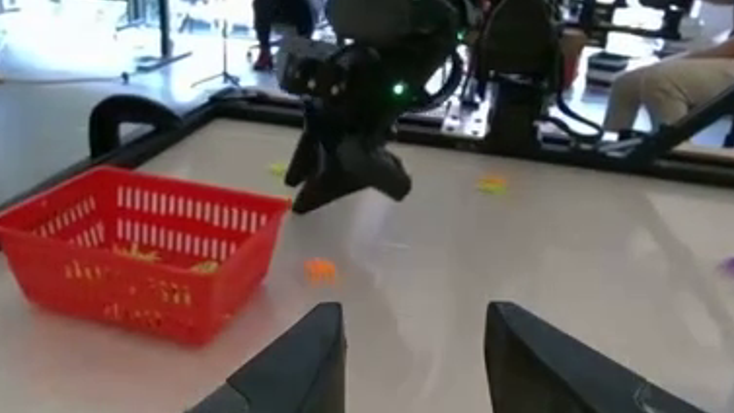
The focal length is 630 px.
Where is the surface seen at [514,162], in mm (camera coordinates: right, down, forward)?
(166, -49, 712)

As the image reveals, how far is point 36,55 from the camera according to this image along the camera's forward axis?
339.6 cm

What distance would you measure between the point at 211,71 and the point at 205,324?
10.875 feet

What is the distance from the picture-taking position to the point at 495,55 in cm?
69.2

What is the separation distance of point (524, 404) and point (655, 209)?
0.60m

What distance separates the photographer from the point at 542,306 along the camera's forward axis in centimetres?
43.5

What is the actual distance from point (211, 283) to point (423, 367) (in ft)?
0.42

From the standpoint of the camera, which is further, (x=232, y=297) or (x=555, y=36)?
(x=555, y=36)

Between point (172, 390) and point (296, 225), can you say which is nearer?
point (172, 390)

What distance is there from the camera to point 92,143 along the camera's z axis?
65.8 cm

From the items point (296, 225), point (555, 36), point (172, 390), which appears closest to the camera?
point (172, 390)

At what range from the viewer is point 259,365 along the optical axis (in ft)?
0.26

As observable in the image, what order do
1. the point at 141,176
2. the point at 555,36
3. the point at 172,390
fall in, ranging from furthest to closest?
1. the point at 555,36
2. the point at 141,176
3. the point at 172,390

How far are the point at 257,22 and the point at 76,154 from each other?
142.1 centimetres

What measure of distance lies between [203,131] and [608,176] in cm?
45.4

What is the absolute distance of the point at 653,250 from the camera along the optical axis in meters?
0.54

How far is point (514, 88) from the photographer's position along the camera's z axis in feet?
2.29

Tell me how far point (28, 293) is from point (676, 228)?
53.2cm

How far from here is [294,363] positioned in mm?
80

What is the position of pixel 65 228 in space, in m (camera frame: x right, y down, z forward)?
(-0.198, 0.015, 0.408)

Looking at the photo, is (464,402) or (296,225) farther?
(296,225)

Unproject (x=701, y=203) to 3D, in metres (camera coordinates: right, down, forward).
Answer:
(0.346, -0.003, 0.653)

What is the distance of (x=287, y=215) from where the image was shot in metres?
0.53
